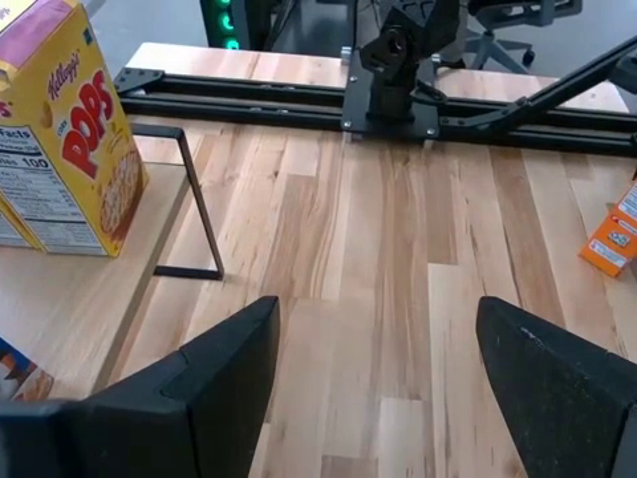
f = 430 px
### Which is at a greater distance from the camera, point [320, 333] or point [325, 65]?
point [325, 65]

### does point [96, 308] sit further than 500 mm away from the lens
nope

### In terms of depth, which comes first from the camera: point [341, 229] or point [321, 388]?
point [321, 388]

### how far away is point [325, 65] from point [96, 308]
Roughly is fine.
approx. 545 mm

